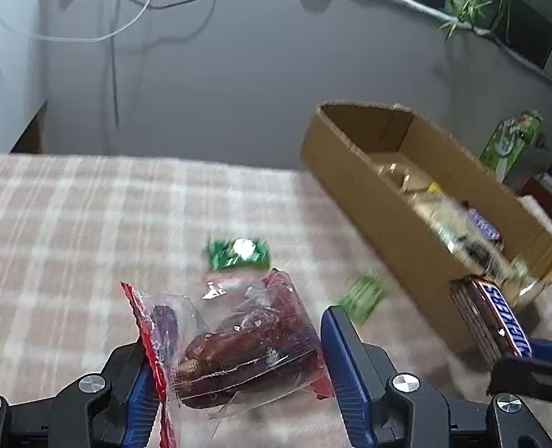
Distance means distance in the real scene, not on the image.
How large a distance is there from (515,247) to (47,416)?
0.398 metres

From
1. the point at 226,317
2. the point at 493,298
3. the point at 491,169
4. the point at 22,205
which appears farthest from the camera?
the point at 491,169

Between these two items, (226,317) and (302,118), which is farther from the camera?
(302,118)

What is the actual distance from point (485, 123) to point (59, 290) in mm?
1007

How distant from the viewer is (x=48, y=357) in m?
0.159

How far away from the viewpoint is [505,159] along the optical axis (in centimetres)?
83.4

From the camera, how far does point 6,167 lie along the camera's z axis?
24.9 cm

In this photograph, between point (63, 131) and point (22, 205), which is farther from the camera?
point (63, 131)

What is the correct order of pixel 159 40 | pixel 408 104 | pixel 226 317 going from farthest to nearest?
pixel 408 104 > pixel 159 40 > pixel 226 317

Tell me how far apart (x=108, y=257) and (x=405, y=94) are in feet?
2.394

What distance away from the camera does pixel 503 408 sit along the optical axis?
2.35 inches

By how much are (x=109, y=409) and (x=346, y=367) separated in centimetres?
5.5

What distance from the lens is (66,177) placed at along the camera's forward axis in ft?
0.857

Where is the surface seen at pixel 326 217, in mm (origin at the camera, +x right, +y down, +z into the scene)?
(44, -5, 312)

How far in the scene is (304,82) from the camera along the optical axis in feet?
2.242

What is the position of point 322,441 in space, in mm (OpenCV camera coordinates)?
(27, 117, 169)

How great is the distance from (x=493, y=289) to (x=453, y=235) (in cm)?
9.4

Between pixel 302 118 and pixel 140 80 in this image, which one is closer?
pixel 140 80

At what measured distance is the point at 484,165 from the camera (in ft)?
2.988

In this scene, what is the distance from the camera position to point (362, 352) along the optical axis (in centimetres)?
8.4

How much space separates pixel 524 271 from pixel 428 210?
137mm

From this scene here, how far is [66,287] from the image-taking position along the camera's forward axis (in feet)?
0.638

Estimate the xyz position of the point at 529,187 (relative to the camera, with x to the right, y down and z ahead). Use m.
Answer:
(0.644, -0.090, 0.749)
